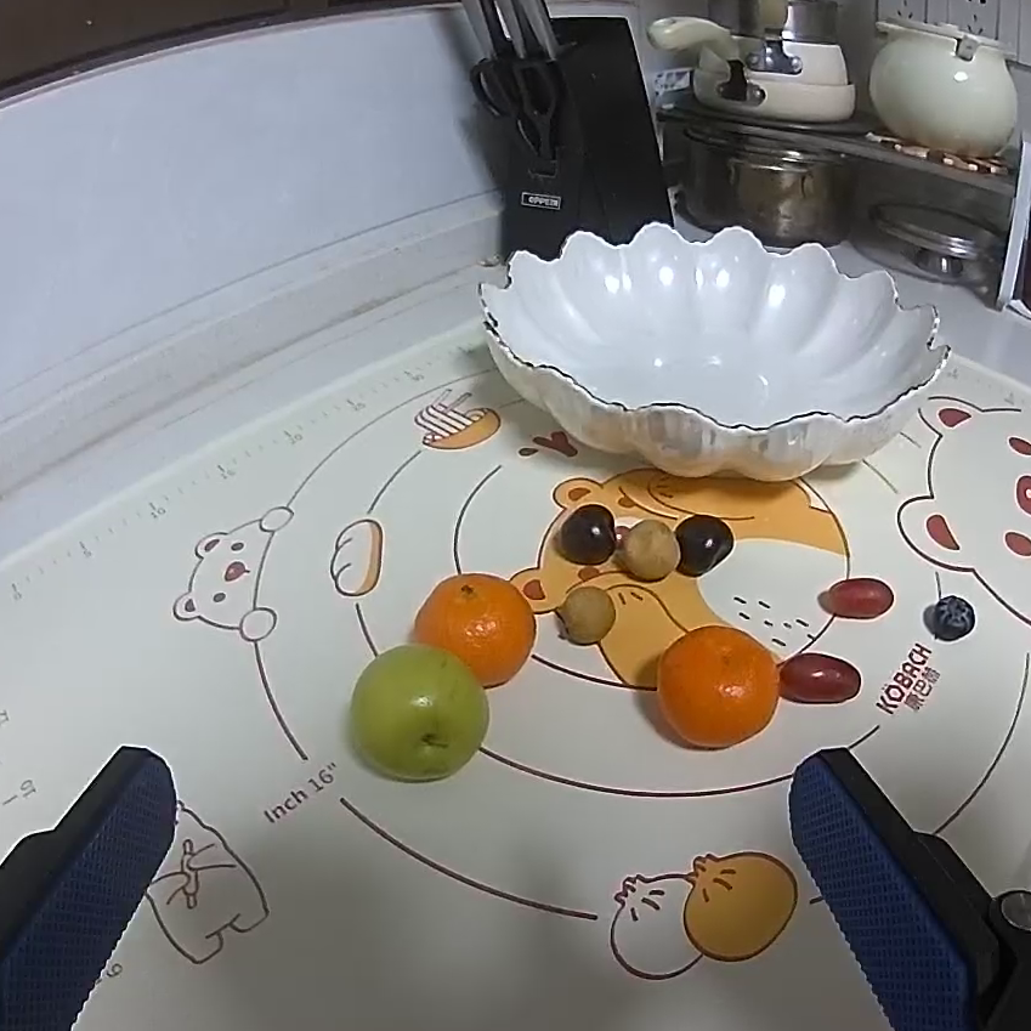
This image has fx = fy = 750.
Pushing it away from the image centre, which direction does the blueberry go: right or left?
Right

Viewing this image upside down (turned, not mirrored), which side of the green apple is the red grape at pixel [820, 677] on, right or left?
Left

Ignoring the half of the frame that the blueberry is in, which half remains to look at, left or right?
Left

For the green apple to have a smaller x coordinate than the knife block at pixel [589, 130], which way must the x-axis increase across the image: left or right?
Right

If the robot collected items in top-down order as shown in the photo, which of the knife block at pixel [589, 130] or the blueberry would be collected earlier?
The knife block

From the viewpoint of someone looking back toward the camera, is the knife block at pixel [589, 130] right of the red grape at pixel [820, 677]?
Yes

